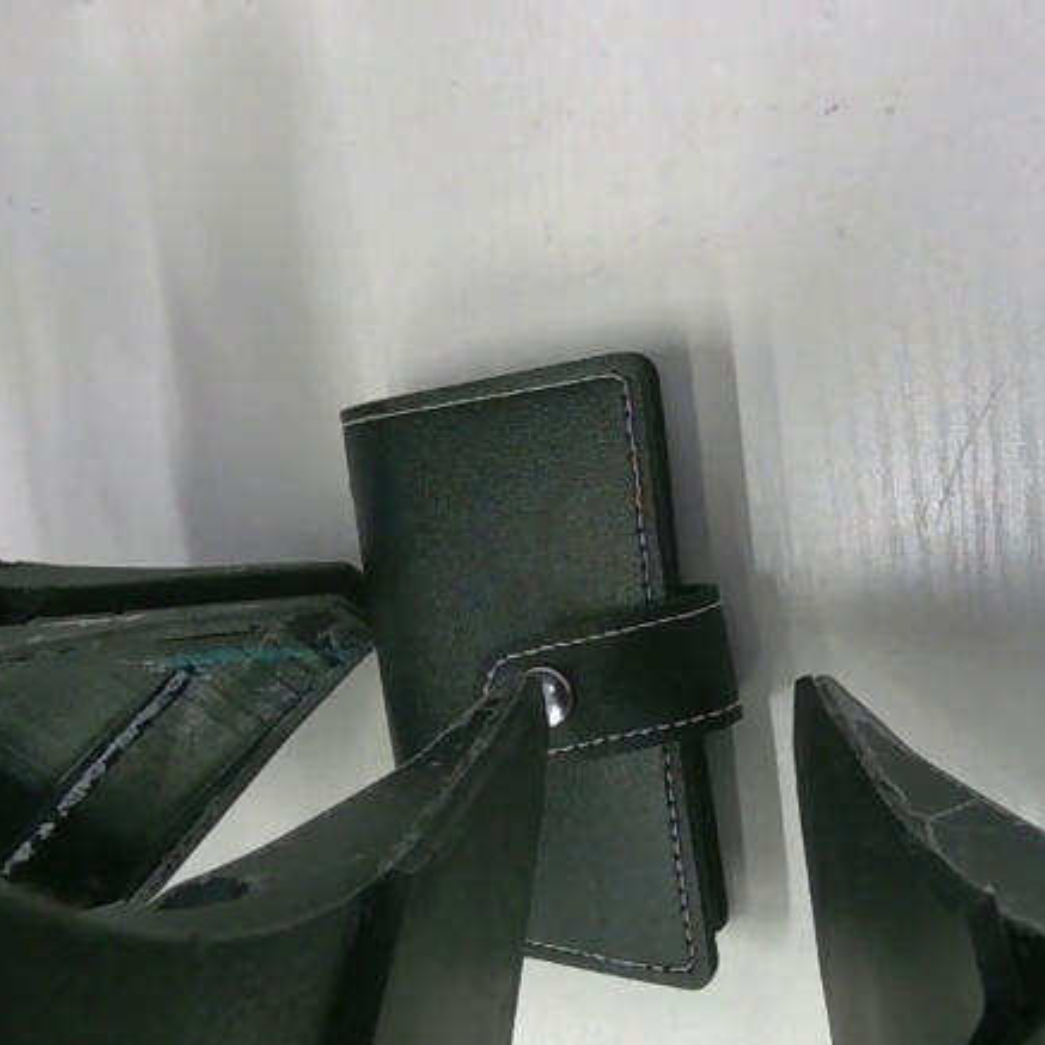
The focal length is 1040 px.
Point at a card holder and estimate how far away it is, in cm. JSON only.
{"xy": [508, 467], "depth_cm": 18.2}
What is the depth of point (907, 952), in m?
0.07
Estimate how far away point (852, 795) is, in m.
0.10
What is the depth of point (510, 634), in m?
0.19
